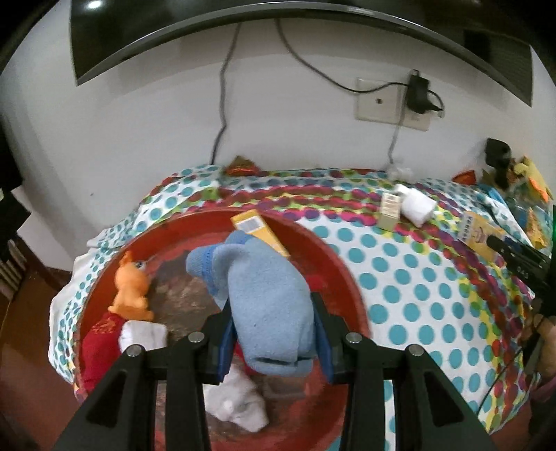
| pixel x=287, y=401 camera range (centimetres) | 15.1 |
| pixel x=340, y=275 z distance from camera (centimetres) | 20.5 |
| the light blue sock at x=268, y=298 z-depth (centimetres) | 9.4 |
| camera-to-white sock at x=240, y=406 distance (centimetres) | 12.8 |
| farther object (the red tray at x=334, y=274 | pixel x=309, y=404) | red tray at x=334, y=274 |
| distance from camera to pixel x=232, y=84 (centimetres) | 30.3 |
